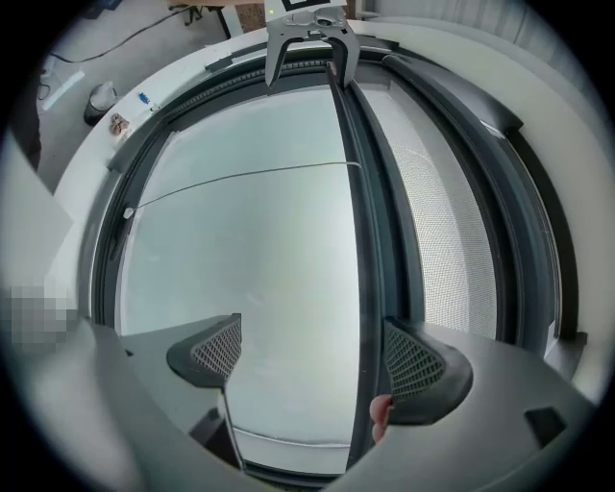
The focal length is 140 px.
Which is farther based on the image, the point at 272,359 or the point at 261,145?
the point at 261,145

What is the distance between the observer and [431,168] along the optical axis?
183 millimetres

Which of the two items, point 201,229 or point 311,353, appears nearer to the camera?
point 311,353

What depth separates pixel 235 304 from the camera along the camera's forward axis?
0.174 metres

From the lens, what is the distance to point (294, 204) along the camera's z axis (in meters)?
0.198

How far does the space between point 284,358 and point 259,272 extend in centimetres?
11.4

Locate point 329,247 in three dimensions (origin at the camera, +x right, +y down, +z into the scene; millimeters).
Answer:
(24, 1, 177)

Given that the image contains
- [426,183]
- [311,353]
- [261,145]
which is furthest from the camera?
[261,145]

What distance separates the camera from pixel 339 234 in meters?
0.179

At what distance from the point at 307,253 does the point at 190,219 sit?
226mm

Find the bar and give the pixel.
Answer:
(376, 222)

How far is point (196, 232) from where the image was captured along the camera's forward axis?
0.211 m

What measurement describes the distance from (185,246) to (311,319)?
239 mm

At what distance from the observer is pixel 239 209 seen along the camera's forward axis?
0.209 metres

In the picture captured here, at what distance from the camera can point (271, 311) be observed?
0.167 m

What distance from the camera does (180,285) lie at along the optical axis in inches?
7.53

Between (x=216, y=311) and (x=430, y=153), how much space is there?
1.421ft

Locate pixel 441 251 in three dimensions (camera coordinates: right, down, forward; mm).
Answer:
(176, 6, 154)
